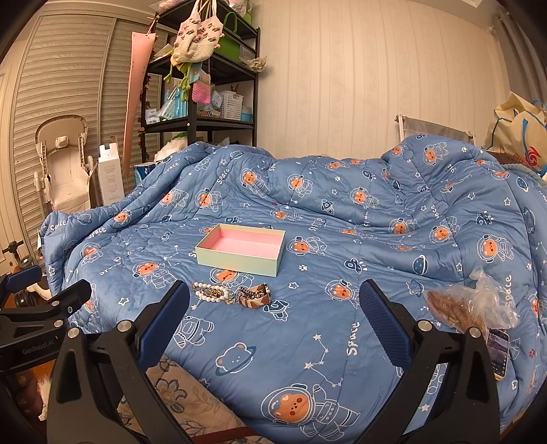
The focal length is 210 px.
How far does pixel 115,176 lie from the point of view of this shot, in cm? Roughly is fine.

75 cm.

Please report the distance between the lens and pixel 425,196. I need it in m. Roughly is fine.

0.64 m.

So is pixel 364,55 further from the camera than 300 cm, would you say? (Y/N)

N.

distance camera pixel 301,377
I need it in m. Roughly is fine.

0.23 m.

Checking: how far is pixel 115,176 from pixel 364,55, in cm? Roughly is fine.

179 cm.

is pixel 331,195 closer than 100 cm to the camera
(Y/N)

Y.

